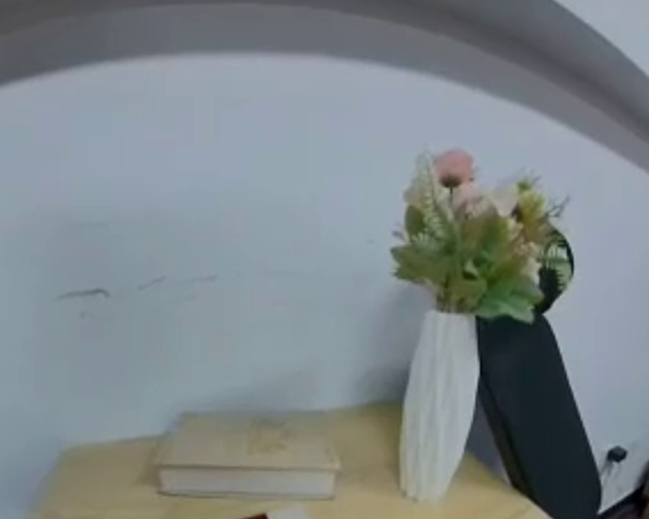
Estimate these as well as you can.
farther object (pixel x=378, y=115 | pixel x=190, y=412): Pixel x=378, y=115
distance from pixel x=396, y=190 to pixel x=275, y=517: 0.557 m
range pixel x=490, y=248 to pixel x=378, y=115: 0.394 m
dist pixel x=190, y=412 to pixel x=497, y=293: 0.441 m
